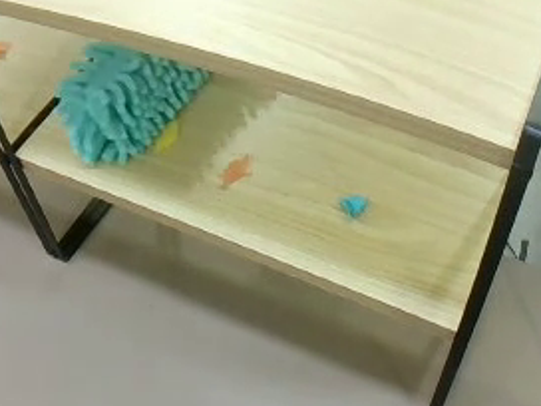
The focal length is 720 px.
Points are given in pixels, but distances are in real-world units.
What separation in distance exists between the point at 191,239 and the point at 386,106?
408 mm

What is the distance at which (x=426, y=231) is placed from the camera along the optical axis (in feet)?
1.734

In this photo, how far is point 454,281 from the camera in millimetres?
500

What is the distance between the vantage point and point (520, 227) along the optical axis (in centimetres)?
175.0

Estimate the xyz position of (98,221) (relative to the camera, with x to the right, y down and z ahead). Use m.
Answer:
(-0.183, 0.019, 0.751)

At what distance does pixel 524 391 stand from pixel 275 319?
0.794 ft

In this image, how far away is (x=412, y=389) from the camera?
0.619 m

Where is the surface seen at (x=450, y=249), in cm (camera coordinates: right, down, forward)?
(13.3, 3.3, 51.8)

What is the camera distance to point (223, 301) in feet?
2.244

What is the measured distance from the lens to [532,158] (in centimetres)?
33.6

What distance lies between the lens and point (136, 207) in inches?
22.10

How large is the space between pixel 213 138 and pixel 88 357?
24.0 centimetres

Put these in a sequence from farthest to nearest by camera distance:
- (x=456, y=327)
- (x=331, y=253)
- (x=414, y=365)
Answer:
(x=414, y=365) > (x=331, y=253) > (x=456, y=327)

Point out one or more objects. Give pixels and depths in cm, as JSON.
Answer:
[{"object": "shelves", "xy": [388, 8], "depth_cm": 40.5}]

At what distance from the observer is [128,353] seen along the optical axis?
65.4cm

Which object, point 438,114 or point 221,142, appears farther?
point 221,142

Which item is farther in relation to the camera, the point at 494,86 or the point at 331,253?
the point at 331,253

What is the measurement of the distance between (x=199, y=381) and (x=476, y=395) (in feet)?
0.825
